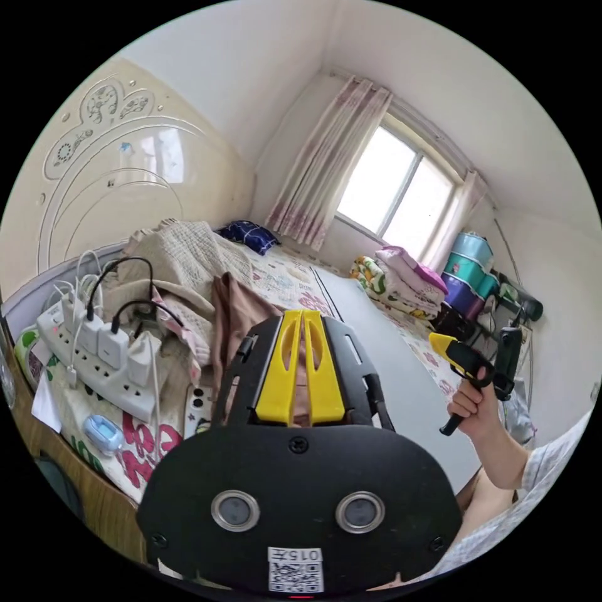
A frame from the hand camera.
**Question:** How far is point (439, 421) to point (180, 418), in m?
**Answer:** ~0.92 meters

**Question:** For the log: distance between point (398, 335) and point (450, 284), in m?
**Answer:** ~2.08 meters

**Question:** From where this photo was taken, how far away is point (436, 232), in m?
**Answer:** ~2.57 meters

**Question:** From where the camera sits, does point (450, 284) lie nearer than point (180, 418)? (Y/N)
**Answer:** N

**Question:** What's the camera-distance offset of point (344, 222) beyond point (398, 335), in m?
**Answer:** ~1.12 meters

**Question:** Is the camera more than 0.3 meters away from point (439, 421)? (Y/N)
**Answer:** Y

